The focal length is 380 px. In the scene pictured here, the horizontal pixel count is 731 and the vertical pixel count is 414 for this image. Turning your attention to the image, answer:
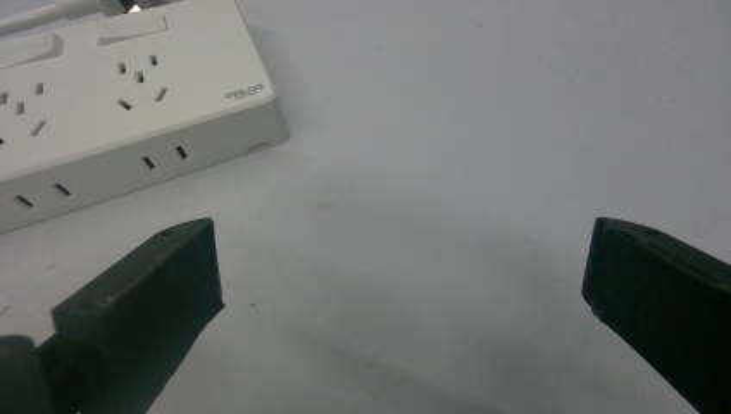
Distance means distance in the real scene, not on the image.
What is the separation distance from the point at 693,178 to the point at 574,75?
0.229 feet

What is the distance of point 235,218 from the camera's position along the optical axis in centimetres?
14.3

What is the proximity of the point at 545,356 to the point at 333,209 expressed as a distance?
0.284 feet

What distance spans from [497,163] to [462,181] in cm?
1.9

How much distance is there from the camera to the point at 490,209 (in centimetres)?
14.3

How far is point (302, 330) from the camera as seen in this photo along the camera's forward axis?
120 mm

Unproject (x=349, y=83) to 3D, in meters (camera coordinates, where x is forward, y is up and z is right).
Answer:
(0.182, 0.061, -0.007)

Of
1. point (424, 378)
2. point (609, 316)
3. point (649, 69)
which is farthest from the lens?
point (649, 69)

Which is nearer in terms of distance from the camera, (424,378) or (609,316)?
(609,316)

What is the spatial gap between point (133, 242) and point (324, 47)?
13.2 cm

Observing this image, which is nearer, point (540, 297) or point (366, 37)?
point (540, 297)

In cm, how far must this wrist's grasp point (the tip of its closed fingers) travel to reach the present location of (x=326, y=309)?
3.5

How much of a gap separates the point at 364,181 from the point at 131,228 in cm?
9.1

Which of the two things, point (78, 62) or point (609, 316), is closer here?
point (609, 316)

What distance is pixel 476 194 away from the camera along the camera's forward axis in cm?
14.7

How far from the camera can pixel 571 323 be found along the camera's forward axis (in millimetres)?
120

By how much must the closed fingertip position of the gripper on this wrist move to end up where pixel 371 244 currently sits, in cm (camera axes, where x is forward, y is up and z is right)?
(2.4, -0.5, -0.6)

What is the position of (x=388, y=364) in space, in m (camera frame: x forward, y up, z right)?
(0.115, -0.048, 0.008)

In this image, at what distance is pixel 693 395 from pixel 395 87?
6.00 inches

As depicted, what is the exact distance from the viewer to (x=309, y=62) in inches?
7.52

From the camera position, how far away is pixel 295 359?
0.379ft

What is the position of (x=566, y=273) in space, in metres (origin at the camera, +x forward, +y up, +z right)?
(0.129, -0.023, 0.070)

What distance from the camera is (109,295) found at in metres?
0.059

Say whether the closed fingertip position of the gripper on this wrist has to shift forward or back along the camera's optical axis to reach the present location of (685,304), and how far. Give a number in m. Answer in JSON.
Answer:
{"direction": "back", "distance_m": 0.046}

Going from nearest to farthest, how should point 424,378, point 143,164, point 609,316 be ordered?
point 609,316 < point 424,378 < point 143,164

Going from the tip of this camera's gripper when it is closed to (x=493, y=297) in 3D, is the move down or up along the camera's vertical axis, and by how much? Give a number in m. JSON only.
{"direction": "down", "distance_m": 0.022}

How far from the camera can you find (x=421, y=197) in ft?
0.481
